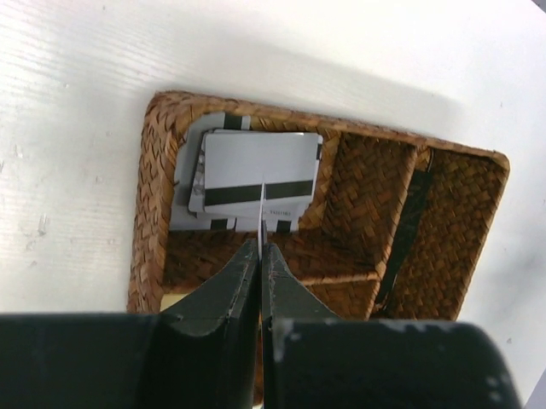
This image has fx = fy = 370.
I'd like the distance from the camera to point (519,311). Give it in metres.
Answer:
0.54m
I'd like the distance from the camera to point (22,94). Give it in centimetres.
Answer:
20cm
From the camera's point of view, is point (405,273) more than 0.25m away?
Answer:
yes
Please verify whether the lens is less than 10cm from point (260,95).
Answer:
no
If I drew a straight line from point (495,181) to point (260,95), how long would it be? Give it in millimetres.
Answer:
197mm
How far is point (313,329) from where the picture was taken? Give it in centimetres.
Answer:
3cm
